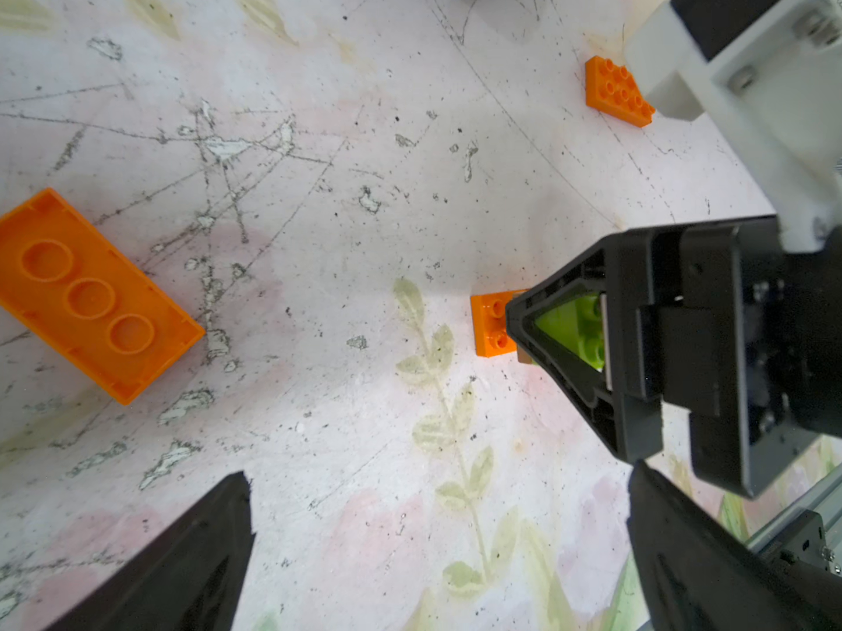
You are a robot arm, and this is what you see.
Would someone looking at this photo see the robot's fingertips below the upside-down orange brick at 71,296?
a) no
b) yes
b)

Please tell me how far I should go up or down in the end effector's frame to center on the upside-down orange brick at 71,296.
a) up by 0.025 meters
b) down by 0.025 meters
a)

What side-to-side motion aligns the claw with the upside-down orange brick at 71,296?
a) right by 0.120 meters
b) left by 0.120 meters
b)

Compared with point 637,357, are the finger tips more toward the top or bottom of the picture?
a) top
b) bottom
b)

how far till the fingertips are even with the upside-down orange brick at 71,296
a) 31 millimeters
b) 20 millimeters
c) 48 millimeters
c)

